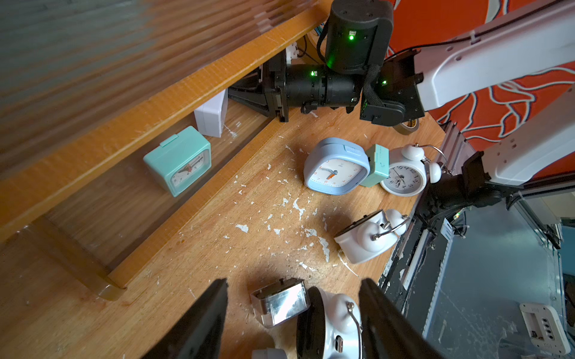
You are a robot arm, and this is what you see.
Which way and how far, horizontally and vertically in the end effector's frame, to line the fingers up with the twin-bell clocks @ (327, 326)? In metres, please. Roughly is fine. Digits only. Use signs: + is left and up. -0.04, -0.14
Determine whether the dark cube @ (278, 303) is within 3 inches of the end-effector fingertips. no
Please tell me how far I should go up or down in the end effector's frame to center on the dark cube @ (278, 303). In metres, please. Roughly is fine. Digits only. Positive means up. -0.13
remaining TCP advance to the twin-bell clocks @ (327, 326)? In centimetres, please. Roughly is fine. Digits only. 6
